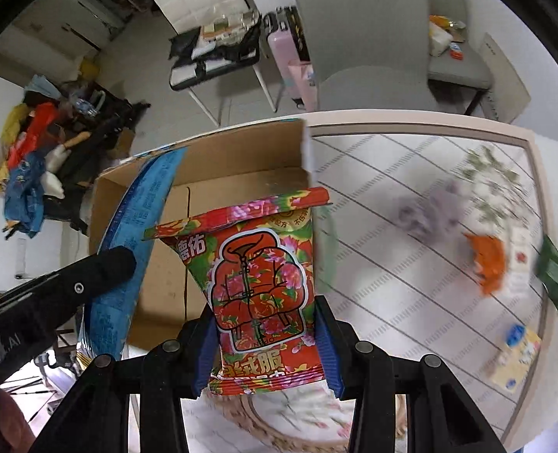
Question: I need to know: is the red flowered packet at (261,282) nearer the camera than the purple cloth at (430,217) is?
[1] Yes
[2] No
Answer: 1

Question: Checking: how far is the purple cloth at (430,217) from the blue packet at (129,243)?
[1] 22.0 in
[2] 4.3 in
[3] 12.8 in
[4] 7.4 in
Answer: 3

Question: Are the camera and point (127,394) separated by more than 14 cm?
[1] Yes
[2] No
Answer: 2

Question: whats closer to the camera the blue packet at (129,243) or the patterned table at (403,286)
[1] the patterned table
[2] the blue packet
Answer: 2

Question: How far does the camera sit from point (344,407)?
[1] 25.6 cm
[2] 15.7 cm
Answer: 1

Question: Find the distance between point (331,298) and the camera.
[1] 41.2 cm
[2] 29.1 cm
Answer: 2

